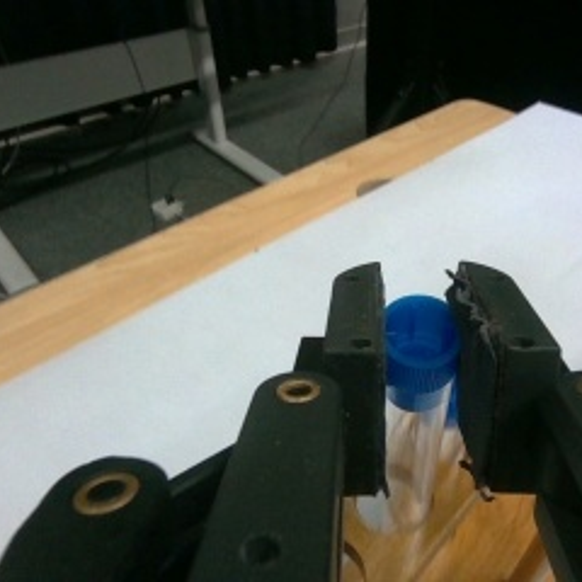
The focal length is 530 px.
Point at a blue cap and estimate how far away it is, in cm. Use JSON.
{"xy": [423, 345], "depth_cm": 9.8}
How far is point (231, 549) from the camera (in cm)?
4.7
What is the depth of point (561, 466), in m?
0.070
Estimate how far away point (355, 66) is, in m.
2.486
